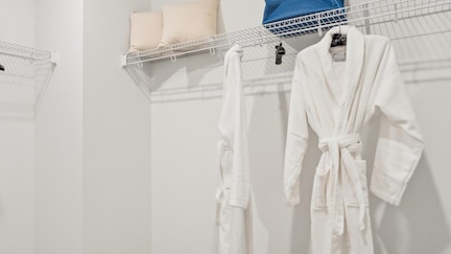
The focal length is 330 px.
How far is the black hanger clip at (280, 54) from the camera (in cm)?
181.7
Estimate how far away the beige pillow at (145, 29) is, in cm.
240.0
